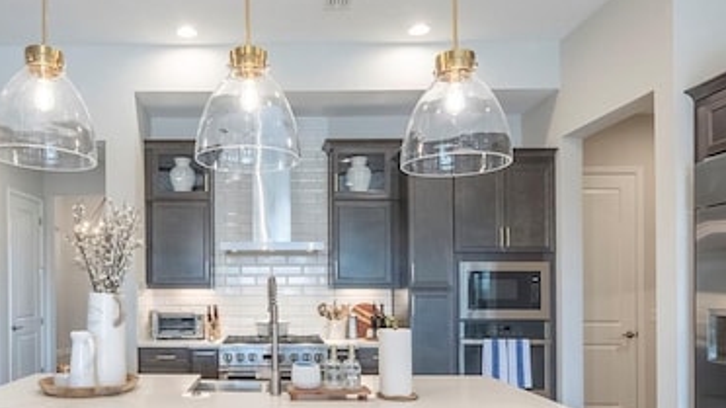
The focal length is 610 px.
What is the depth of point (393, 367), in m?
2.400
